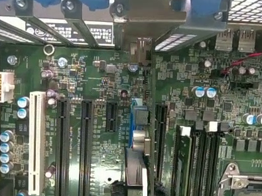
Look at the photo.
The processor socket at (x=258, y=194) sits 23 centimeters from the camera.
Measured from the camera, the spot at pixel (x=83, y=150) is 22 centimeters away.
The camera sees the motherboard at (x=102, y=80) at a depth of 22 centimeters.
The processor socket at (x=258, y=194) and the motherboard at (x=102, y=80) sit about 17 centimeters from each other.
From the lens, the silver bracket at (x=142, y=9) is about 11 centimeters away.
